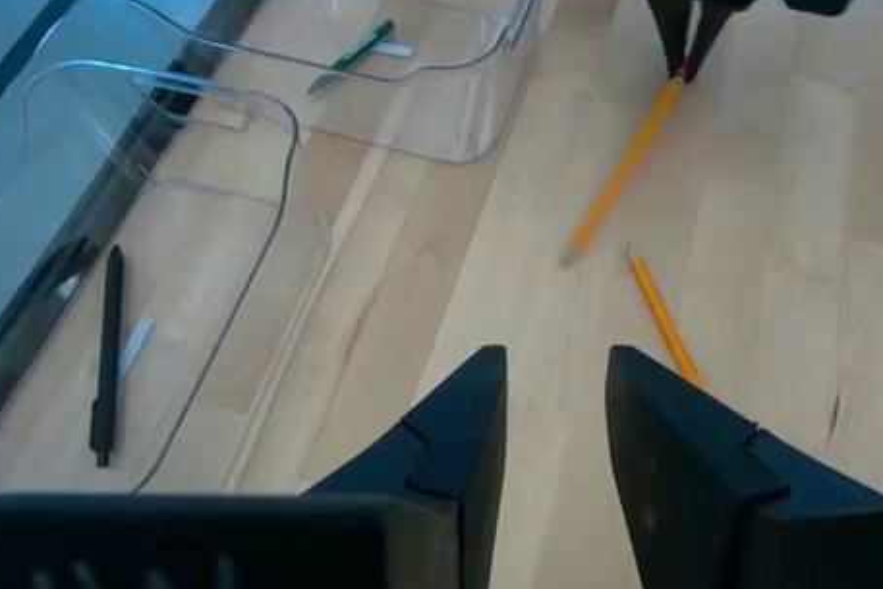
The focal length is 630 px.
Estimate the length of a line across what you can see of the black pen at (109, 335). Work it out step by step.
Physical span: about 14.2 cm
Edges: (100, 466), (116, 246)
Span in the image = sqrt((116 - 100)^2 + (466 - 246)^2) = 221 px
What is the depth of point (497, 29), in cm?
50.0
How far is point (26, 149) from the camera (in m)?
0.406
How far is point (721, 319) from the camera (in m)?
0.387
